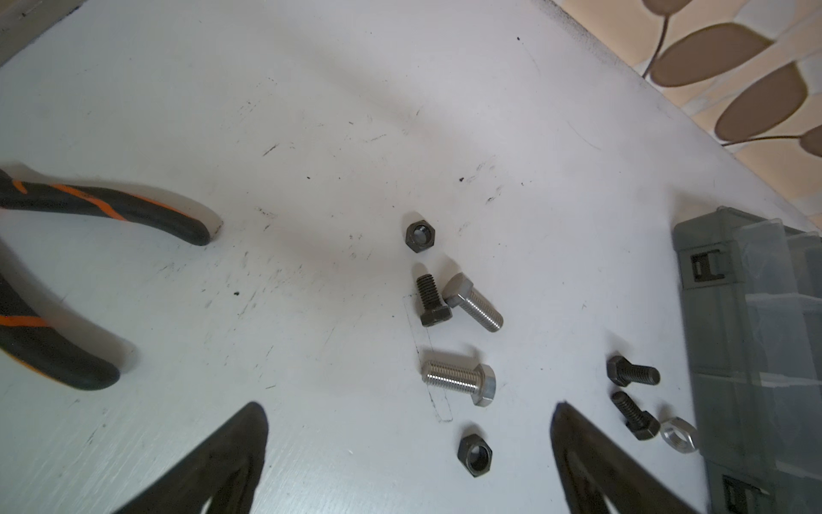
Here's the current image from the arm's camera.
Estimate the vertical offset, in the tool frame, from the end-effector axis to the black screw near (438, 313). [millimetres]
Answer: down: 35 mm
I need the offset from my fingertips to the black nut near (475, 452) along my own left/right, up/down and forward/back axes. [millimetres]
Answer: right: 48 mm; down: 121 mm; forward: 62 mm
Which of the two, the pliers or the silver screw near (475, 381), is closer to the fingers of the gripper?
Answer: the silver screw
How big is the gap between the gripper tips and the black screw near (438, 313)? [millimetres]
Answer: 109 mm
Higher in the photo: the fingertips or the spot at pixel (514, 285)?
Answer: the spot at pixel (514, 285)
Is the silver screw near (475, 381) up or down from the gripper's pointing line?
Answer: down
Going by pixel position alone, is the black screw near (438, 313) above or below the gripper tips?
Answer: above
